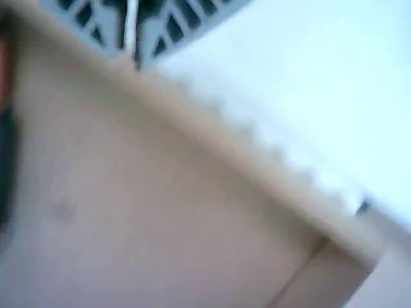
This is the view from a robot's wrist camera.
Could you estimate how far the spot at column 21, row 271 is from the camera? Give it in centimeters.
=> 23.3
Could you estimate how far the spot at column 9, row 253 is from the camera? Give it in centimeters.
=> 23.7
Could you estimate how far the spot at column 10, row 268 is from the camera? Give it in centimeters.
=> 23.3
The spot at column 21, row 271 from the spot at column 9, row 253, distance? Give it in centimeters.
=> 1.8
